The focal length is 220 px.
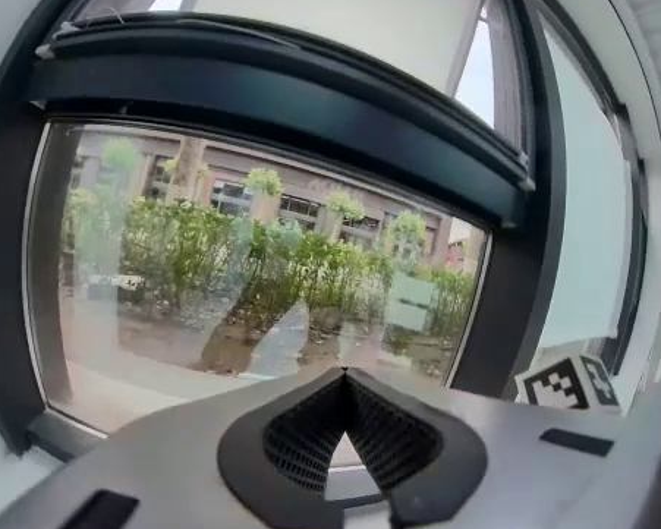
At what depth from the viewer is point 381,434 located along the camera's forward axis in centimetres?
7.5

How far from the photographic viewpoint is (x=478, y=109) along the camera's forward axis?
1.355 ft

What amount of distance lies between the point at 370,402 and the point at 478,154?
0.341 meters

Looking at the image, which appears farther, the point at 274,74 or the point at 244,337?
the point at 244,337

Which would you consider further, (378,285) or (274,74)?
(378,285)

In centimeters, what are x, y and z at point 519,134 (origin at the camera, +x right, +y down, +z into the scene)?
(34.2, -23.9, 28.9)

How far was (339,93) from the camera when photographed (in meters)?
0.213

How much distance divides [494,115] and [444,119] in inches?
11.50

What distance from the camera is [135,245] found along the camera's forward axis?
276 millimetres

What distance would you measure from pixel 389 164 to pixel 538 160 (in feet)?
1.013

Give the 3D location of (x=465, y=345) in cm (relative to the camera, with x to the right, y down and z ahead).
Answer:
(27.8, 16.9, 40.0)

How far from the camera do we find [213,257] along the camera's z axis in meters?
0.306

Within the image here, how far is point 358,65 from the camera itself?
0.648 feet

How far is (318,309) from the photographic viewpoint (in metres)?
0.347

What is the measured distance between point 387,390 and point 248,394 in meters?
0.056

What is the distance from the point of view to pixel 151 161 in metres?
0.265

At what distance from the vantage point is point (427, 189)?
11.66 inches

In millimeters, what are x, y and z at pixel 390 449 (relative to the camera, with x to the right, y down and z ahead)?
(22, 72, 69)

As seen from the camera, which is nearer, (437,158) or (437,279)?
(437,158)

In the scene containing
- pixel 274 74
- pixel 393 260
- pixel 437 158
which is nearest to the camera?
pixel 274 74

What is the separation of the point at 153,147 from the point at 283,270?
0.276 metres

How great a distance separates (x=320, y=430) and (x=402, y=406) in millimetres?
39

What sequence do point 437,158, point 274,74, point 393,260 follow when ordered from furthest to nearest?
point 393,260 → point 437,158 → point 274,74
